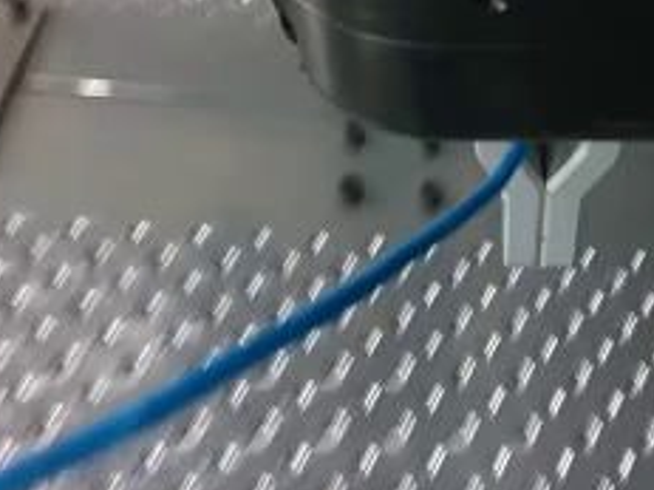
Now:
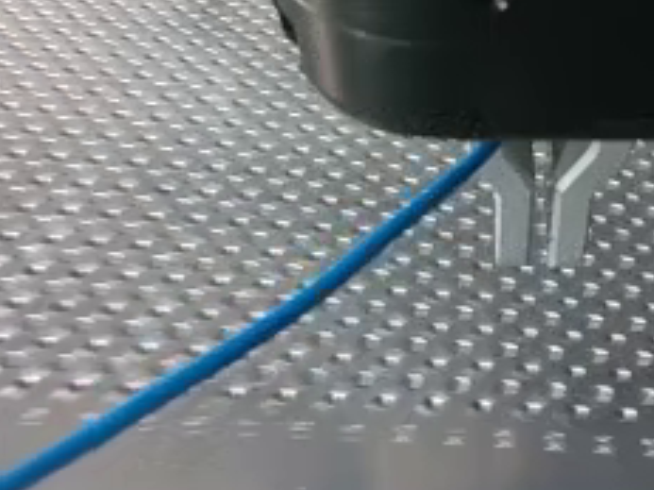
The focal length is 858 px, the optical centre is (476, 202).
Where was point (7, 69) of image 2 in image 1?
out of view
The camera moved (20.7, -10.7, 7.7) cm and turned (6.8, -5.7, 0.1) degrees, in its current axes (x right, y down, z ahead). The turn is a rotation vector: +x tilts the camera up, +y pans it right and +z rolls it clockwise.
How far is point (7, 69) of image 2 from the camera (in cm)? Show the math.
Match in image 1: out of view, so can't triangulate
Depth ≈ 49.8 cm
